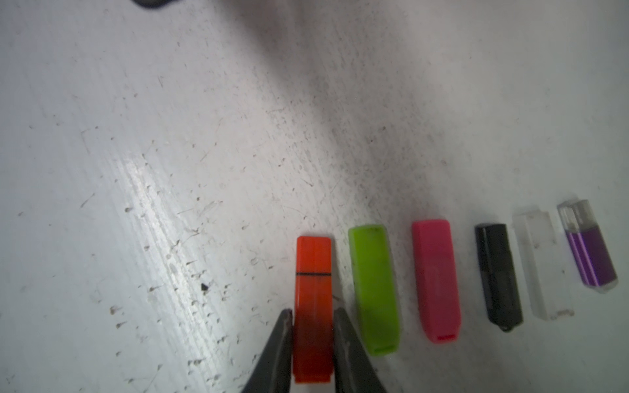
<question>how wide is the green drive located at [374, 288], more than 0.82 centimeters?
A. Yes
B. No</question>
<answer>A</answer>
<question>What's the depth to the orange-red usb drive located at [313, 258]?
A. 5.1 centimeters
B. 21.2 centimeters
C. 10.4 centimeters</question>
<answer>C</answer>
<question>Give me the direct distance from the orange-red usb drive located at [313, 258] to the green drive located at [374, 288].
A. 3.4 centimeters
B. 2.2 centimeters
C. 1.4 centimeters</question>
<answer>A</answer>
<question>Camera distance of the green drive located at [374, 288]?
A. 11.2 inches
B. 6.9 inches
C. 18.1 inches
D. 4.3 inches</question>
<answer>D</answer>
